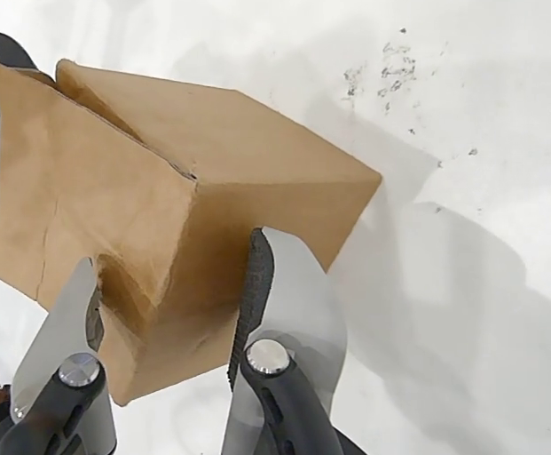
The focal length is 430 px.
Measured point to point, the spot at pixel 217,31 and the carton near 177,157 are 4.5 inches apart.
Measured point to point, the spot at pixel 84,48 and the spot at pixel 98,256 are 8.5 inches apart.
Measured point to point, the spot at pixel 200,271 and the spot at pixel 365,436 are 3.8 inches apart.
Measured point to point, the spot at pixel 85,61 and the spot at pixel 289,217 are 8.8 inches apart.
